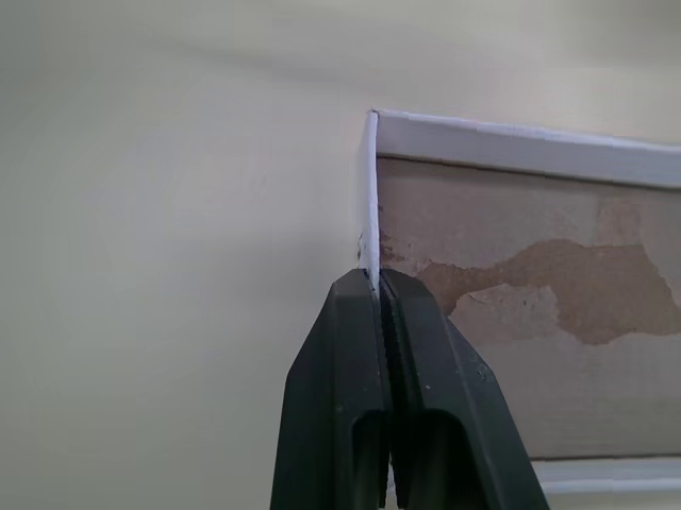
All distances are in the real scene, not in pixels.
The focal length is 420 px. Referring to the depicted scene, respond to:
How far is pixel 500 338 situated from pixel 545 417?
2.3 centimetres

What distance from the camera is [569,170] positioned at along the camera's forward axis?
125mm

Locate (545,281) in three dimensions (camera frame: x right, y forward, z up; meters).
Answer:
(0.060, 0.118, -0.008)

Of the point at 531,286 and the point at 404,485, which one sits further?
the point at 531,286

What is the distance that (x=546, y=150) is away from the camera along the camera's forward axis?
0.388 ft

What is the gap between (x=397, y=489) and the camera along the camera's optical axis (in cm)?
6.5

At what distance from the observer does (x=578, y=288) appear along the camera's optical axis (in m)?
0.120

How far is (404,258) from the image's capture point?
110 millimetres

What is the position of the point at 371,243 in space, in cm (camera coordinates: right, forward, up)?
(0.8, 9.4, 0.2)

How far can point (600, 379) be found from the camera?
115 mm

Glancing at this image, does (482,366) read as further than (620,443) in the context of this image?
No

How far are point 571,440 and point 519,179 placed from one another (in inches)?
2.90

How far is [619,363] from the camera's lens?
0.384ft

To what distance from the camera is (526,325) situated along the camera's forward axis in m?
0.113

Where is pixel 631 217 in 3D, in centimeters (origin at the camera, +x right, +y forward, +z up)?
(9.2, 12.9, 1.2)

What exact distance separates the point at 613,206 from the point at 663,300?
0.104 ft

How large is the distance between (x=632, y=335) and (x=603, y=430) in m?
0.029

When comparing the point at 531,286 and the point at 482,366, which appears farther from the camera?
the point at 531,286

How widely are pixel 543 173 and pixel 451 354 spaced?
85 millimetres

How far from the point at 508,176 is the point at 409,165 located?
0.031m

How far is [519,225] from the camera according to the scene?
12.2cm
